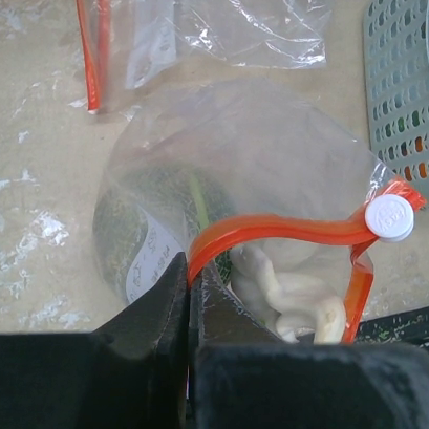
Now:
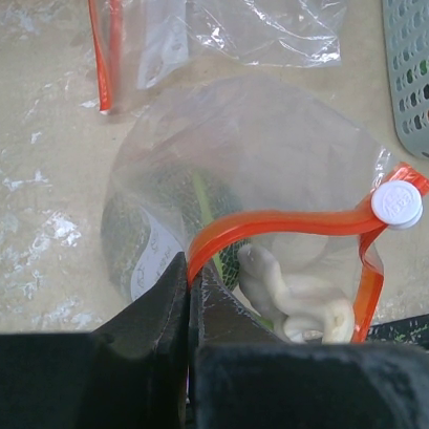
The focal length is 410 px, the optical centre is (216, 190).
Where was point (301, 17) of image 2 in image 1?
[287, 19]
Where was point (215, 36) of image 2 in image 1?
[203, 37]
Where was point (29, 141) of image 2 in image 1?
[17, 140]
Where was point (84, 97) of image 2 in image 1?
[72, 96]
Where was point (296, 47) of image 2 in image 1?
[282, 49]
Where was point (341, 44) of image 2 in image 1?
[326, 46]
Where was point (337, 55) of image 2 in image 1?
[322, 57]
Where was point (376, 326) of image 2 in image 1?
[360, 323]
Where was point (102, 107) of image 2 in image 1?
[90, 107]
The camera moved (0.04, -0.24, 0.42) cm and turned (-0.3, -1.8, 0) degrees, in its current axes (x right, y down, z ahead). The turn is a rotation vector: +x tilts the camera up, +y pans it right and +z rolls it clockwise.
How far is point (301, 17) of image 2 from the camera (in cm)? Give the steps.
Same point in image 1: (287, 19)
Lens distortion: small
Corrected for the turn = (287, 19) rotated by (0.3, 1.8, 0) degrees = (301, 15)
Disparity in y = 15 - 17 = -2 px, too small to triangulate
Estimated depth: about 33.5 cm
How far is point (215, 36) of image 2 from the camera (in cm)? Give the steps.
Same point in image 1: (203, 37)
Lens distortion: small
Corrected for the turn = (203, 37) rotated by (0.3, 1.8, 0) degrees = (216, 35)
Disparity in x = 216 - 215 = 1 px, too small to triangulate
Estimated depth: about 35.8 cm
